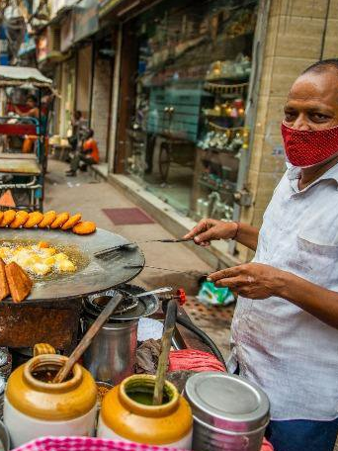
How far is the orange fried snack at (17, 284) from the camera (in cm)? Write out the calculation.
Endpoints: (11, 261), (21, 301)
Real size ≈ 19.2 cm
Size in pixels = √((21 − 11)² + (301 − 261)²) = 41 px
Focal length ≈ 450 px
Depth = focal length × real size ÷ size in pixels = 450 × 19.2 ÷ 41 = 210.7 cm
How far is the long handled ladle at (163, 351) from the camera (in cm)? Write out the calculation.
Endpoints: (173, 299), (156, 404)
Real size ≈ 34.4 cm
Size in pixels = √((173 − 156)² + (404 − 299)²) = 106 px
Depth = focal length × real size ÷ size in pixels = 450 × 34.4 ÷ 106 = 146.0 cm
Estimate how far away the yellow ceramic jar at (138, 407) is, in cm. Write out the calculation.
Endpoints: (98, 414), (192, 414)
Real size ≈ 26.3 cm
Size in pixels = 192 − 98 = 94 px
Depth = focal length × real size ÷ size in pixels = 450 × 26.3 ÷ 94 = 125.9 cm
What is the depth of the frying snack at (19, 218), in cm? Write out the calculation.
Endpoints: (23, 210), (14, 228)
Real size ≈ 14.6 cm
Size in pixels = √((23 − 14)² + (228 − 210)²) = 20 px
Depth = focal length × real size ÷ size in pixels = 450 × 14.6 ÷ 20 = 328.5 cm
